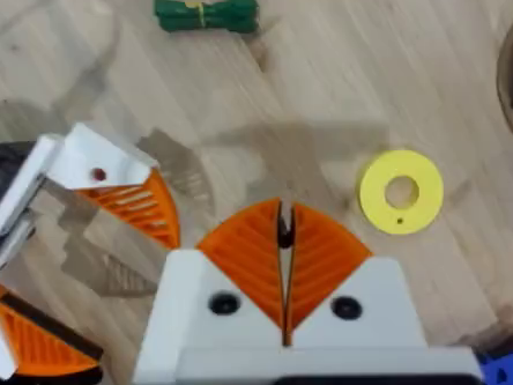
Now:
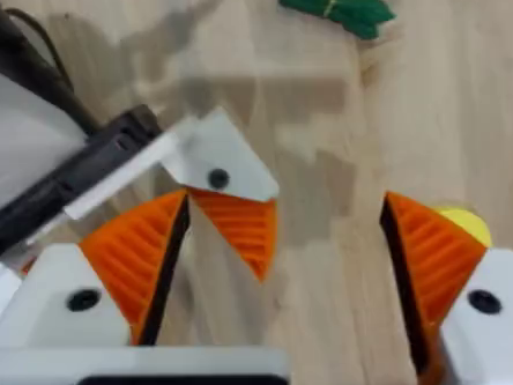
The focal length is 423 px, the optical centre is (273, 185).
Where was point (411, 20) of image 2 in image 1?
[284, 1]
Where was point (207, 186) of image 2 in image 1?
[90, 185]
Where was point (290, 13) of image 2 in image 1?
[177, 35]
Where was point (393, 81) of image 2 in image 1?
[289, 58]
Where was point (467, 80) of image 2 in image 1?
[356, 34]
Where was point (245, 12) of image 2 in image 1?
[141, 47]
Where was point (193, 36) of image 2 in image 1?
[107, 81]
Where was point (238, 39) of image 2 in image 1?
[143, 71]
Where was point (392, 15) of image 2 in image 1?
[256, 4]
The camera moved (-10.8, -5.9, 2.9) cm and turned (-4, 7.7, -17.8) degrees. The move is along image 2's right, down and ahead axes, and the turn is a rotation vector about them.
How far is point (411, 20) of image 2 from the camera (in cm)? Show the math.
In image 1: (284, 1)
Lens distortion: small
With the camera's turn undone = (284, 1) rotated by (4, -7.7, 17.8) degrees = (290, -30)
Shift in x = 290 − 411 = -121 px
Pixels from centre = 290 − 273 = 17 px
Depth = (focal length × move right − pixels from centre × move ahead) ÷ shift = (423 × (-10.8) − 17 × 2.9) ÷ (-121) = (-4568.4 − 49.3) ÷ (-121) = -4617.7 ÷ (-121) = 38.2 cm
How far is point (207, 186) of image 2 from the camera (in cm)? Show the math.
In image 1: (90, 185)
Lens distortion: small
With the camera's turn undone = (90, 185) rotated by (4, -7.7, 17.8) degrees = (32, 85)
Shift in x = 32 − 207 = -175 px
Pixels from centre = 32 − 273 = -241 px
Depth = (focal length × move right − pixels from centre × move ahead) ÷ shift = (423 × (-10.8) − (-241) × 2.9) ÷ (-175) = (-4568.4 − (-698.9)) ÷ (-175) = -3869.5 ÷ (-175) = 22.1 cm
